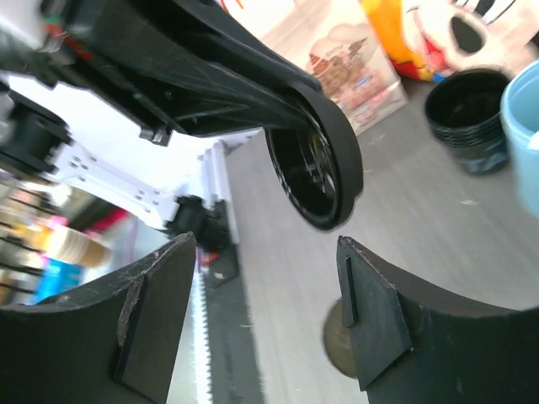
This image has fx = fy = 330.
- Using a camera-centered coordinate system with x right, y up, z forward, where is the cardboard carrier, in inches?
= [2.9, 8.7, 17.4]
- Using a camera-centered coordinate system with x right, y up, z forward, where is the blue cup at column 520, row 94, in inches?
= [9.6, 4.1, 12.5]
